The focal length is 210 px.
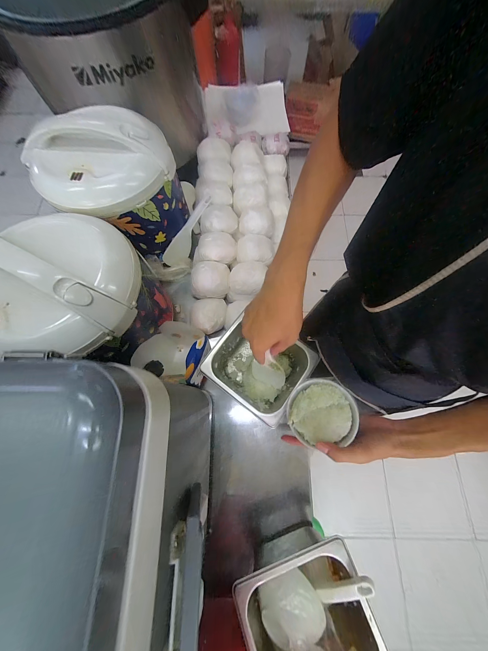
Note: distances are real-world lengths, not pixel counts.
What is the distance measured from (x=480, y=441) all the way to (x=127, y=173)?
677mm

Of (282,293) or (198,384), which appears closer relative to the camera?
(282,293)

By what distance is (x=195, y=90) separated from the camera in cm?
70.1

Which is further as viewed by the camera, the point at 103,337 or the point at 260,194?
the point at 260,194

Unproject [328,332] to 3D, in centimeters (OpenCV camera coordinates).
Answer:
(20.1, 1.6, 51.0)

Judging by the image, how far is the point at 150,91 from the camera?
464 mm

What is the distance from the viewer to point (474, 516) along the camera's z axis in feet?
3.829

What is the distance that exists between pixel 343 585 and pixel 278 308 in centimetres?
39.3

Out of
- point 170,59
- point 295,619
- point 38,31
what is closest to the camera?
point 295,619

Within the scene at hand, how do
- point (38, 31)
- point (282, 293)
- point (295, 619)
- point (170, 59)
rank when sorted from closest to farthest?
point (282, 293) < point (295, 619) < point (38, 31) < point (170, 59)

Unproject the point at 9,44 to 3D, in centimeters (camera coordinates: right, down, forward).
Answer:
(-44.9, -53.8, 41.0)

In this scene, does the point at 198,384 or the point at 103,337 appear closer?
the point at 103,337

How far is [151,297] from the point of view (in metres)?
0.386

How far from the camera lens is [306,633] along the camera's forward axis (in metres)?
0.275

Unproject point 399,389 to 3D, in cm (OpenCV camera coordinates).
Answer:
(29.9, 12.4, 41.2)

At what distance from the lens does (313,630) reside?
28.2 centimetres

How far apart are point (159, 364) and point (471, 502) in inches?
74.37

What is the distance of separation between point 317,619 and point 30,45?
1.057 metres

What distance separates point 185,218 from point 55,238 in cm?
27.7

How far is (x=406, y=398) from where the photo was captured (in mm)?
427

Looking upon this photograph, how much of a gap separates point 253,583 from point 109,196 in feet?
2.156

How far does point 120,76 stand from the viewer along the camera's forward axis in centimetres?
42.1

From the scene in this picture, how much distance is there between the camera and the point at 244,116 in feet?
2.599
